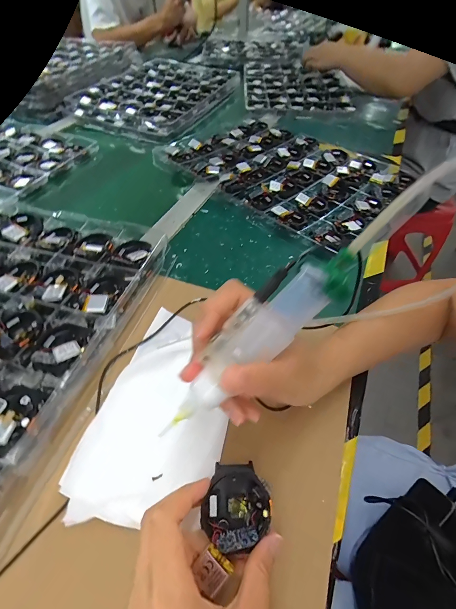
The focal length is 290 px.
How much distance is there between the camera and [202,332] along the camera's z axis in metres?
0.19

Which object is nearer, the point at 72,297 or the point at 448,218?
the point at 72,297

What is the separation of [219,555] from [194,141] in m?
0.64

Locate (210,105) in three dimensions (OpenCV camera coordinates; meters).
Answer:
(-0.045, -0.519, 0.749)

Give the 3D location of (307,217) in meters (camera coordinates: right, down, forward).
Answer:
(0.124, -0.137, 0.448)

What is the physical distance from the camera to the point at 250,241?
0.43 meters

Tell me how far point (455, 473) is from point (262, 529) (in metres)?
0.39

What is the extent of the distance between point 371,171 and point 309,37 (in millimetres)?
1097

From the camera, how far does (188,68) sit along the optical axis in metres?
0.90

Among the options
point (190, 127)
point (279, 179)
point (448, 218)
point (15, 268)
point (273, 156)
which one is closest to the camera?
point (15, 268)

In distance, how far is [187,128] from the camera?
27.46 inches

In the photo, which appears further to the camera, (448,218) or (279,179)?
(448,218)

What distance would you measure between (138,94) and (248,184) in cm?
50.3

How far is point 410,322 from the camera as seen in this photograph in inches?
10.65

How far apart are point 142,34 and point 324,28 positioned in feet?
2.28

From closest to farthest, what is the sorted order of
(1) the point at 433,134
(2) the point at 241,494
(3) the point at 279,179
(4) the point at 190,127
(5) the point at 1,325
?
(2) the point at 241,494, (5) the point at 1,325, (3) the point at 279,179, (4) the point at 190,127, (1) the point at 433,134

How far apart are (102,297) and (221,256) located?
0.17 meters

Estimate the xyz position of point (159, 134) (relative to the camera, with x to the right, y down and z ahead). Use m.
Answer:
(-0.155, -0.387, 0.652)

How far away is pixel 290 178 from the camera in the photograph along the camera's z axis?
51.3cm

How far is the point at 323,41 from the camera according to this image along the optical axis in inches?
43.39

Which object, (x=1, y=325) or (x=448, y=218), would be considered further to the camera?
(x=448, y=218)

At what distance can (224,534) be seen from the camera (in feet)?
0.63

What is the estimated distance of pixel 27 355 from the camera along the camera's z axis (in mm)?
281
